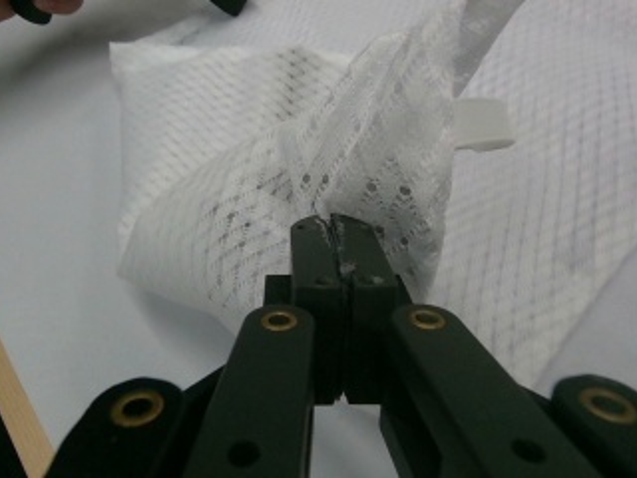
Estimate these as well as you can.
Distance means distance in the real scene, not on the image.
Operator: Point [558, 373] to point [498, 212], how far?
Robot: approx. 6.8 centimetres
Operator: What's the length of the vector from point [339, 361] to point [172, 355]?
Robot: approx. 12.8 centimetres
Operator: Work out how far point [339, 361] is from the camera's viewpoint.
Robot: approx. 8.2 centimetres
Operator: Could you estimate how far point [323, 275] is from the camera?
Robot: approx. 8.2 centimetres
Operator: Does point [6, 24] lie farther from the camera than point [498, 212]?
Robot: yes
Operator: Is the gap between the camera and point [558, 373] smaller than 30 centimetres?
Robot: yes
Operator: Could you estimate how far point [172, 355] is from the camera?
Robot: approx. 18.7 centimetres
